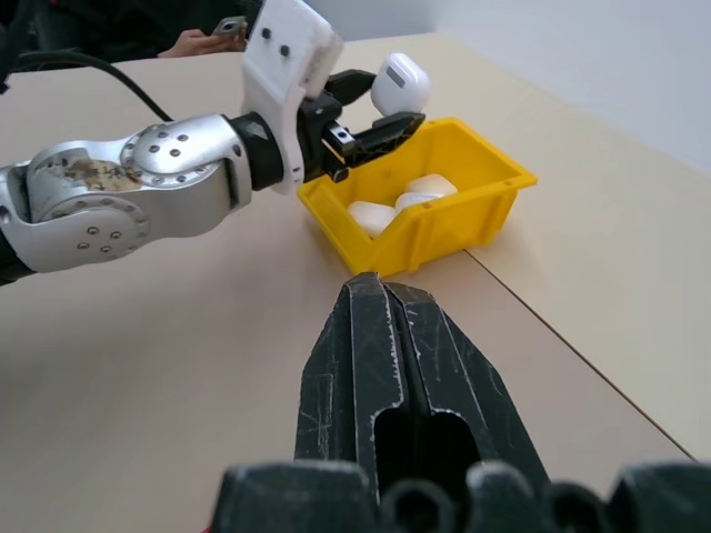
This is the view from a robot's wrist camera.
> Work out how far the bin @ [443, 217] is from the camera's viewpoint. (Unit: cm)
34.4
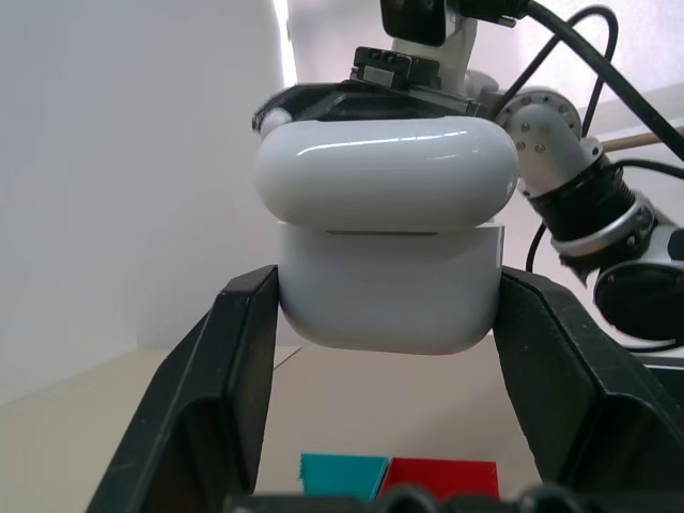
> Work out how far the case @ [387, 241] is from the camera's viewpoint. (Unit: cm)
8.9
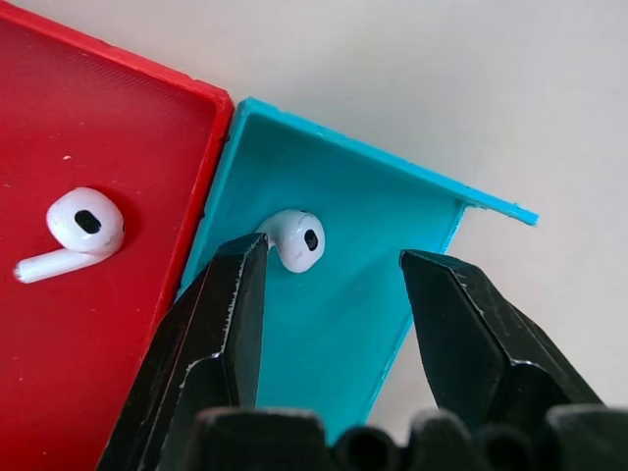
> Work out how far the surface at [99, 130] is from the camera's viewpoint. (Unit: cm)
9.3
